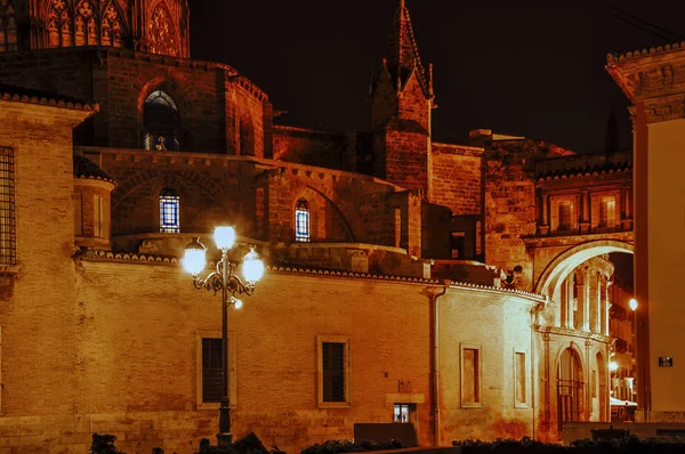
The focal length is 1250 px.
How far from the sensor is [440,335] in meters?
38.3

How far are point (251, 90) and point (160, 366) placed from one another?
1671cm

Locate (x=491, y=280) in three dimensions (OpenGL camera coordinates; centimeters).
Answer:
(542, -193, -4547)

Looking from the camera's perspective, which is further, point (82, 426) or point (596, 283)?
point (596, 283)

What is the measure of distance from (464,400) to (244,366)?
947cm

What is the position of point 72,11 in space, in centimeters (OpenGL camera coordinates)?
(-1019, 812, -4716)

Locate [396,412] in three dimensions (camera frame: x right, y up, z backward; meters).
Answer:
(1.61, -5.49, -37.00)

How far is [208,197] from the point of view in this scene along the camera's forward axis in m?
39.7

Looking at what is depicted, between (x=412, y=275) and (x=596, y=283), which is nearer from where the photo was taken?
(x=412, y=275)

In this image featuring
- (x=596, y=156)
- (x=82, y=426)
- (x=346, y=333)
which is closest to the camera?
(x=82, y=426)

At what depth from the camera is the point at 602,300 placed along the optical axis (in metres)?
54.1

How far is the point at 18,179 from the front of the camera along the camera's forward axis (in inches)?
1152

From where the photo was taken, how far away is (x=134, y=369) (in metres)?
30.5

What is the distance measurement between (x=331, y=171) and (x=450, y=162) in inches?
446

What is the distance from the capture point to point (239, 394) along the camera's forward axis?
107 feet

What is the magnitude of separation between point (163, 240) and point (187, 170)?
4.58 metres

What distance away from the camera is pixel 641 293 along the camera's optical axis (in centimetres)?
3134

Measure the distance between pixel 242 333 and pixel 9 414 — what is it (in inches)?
272

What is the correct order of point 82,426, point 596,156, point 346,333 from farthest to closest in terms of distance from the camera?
point 596,156 > point 346,333 > point 82,426

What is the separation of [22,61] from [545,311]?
836 inches

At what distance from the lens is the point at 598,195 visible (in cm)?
4647

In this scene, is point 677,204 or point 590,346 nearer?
point 677,204

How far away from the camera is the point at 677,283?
101 feet
